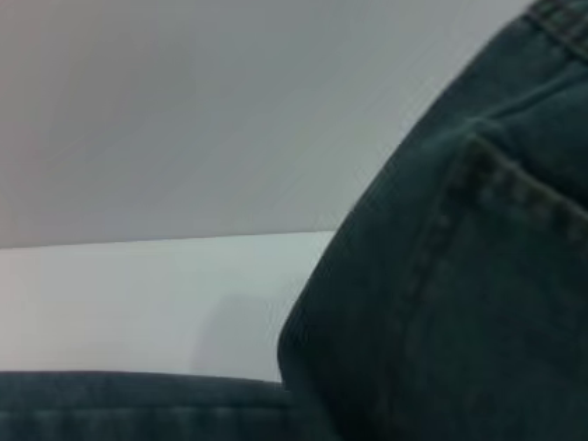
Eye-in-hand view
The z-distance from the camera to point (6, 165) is 33.7 centimetres.
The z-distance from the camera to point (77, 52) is 31.9 centimetres.
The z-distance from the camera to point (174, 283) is 38.6 centimetres.
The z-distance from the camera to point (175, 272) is 39.3 centimetres.
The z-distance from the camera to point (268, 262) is 42.4 centimetres.
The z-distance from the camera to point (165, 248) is 40.5 centimetres.
